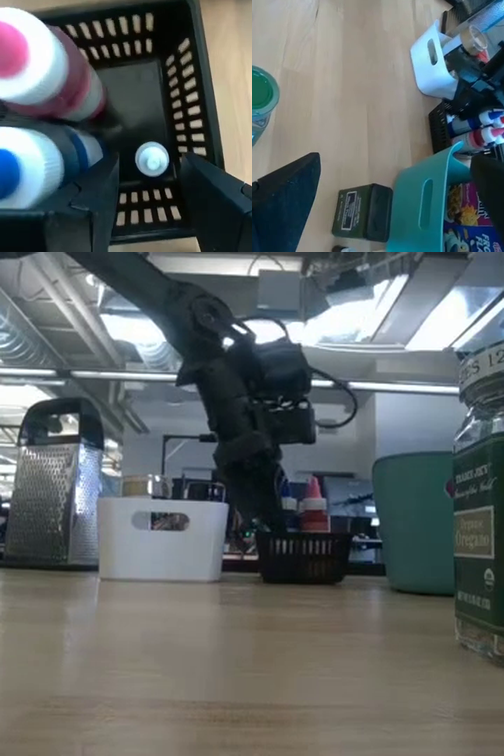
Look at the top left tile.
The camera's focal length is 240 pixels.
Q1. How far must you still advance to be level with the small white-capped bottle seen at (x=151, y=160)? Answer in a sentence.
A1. Along where the gripper points, the separation between its tips and the small white-capped bottle seen at (x=151, y=160) is 0.8 cm.

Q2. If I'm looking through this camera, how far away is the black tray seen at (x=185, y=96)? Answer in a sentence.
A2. Along the camera's viewing axis, the black tray seen at (x=185, y=96) is 13.0 cm out.

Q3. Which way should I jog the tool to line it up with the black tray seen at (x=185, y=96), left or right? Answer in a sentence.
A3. In the photo, the black tray seen at (x=185, y=96) is found to the right of the gripper.

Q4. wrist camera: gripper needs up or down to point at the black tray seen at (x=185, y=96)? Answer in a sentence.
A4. As shown by the wrist cam, the gripper reaches the black tray seen at (x=185, y=96) in aim by moving up.

